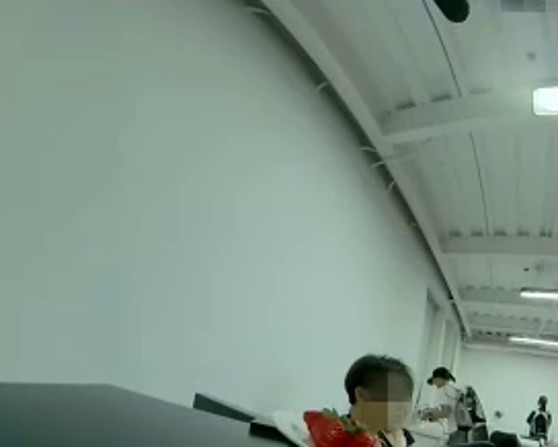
> Relative to the camera, is the point at (7, 208) nearer than the point at (485, 226)?
yes
> Relative to the camera, is the point at (23, 76) nearer than the point at (251, 195)?
yes
> Relative to the camera, is the point at (169, 113) nearer than the point at (357, 83)?
yes
> What distance is there between the point at (23, 76) and the point at (357, 83) in cm? Number only.
183.2
